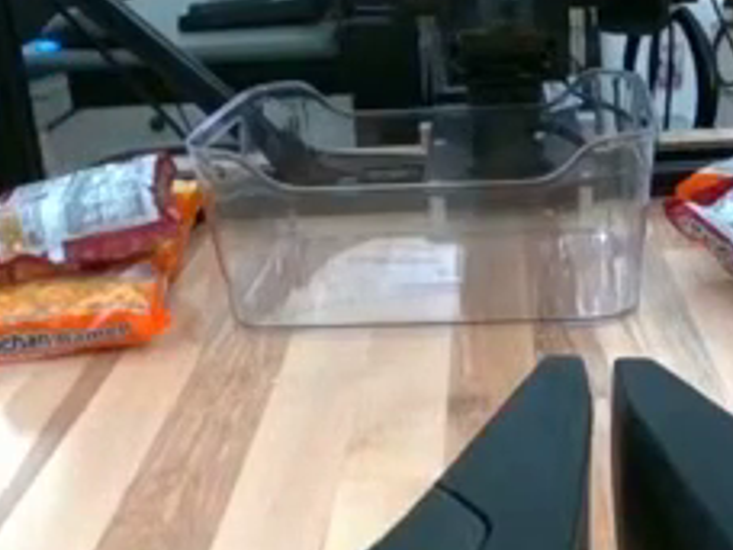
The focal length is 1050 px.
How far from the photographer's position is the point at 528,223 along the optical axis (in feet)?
1.813

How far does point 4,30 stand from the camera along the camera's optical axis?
74.0 centimetres

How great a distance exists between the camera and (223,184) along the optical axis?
1.863 ft

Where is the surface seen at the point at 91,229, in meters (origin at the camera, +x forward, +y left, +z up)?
(0.614, 0.152, 0.026)

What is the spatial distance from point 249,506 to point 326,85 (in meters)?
0.796

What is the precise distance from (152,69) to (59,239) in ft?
0.664

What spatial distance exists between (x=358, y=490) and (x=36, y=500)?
137mm

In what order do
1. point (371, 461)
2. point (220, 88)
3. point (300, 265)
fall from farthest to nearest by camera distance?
point (220, 88)
point (300, 265)
point (371, 461)

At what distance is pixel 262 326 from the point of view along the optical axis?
1.980 ft

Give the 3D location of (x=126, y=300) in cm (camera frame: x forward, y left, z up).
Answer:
(59.4, 12.8, -1.3)

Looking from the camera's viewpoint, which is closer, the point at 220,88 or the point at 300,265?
the point at 300,265

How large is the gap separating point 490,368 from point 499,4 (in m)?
0.185

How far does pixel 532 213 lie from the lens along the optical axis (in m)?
0.549

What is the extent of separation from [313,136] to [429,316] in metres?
0.232

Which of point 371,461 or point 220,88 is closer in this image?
point 371,461

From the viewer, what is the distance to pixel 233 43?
118.9 cm

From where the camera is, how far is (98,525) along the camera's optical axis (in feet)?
1.456

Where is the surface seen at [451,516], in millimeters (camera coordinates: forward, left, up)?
(71, -6, -16)

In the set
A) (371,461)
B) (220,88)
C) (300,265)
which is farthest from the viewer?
(220,88)

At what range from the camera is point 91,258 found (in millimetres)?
621

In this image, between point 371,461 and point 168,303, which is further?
point 168,303

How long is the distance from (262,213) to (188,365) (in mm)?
88

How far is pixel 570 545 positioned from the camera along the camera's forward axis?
0.222 feet
